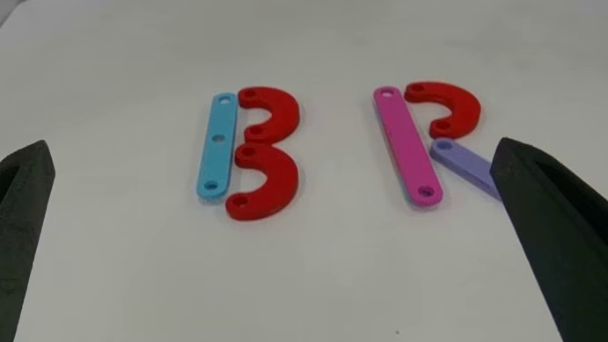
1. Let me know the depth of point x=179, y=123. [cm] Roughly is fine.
The camera is 42 cm from point x=179, y=123.
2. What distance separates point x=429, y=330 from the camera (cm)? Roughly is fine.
Point x=429, y=330 sits about 28 cm away.
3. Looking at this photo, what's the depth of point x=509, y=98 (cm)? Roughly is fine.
Roughly 42 cm from the viewpoint.
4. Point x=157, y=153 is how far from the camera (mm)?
It's about 397 mm away.
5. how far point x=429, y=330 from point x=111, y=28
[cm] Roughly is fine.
Roughly 44 cm in a straight line.
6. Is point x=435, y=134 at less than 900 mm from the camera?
yes
